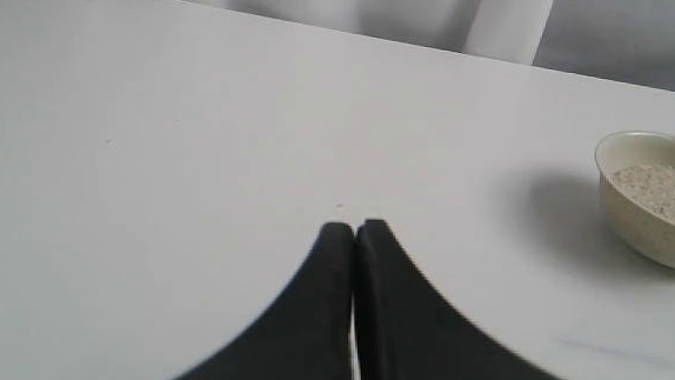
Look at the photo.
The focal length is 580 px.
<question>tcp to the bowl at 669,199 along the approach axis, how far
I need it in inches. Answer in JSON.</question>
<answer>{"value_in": 10.7}</answer>
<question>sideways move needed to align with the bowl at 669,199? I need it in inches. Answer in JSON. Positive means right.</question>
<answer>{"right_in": 8.9}</answer>
